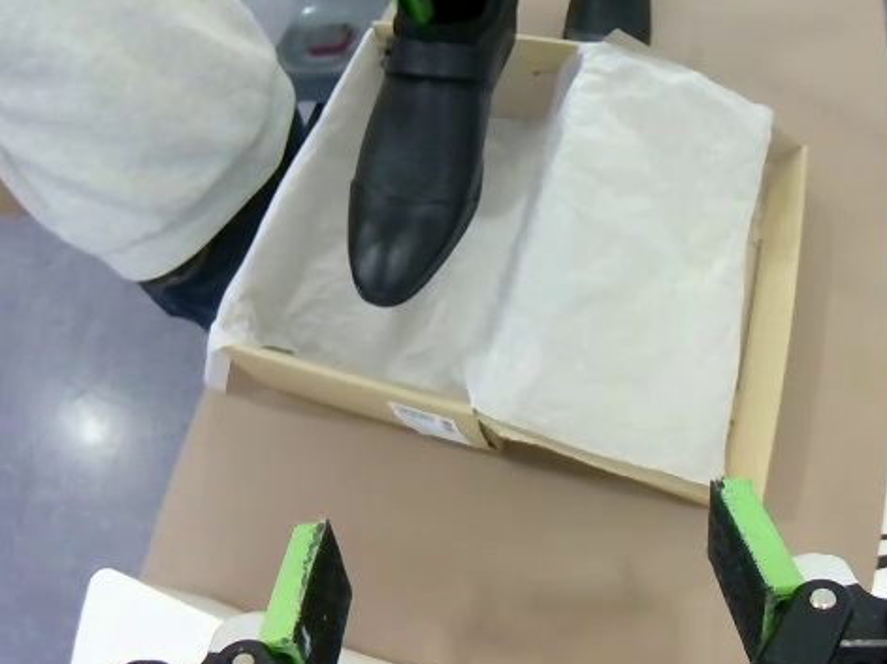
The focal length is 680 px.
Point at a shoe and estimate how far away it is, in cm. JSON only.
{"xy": [419, 179], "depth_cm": 44.2}
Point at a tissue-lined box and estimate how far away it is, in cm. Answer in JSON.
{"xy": [601, 322], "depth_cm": 49.6}
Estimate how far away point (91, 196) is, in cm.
60.2
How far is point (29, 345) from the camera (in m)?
1.726
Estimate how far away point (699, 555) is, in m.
0.503
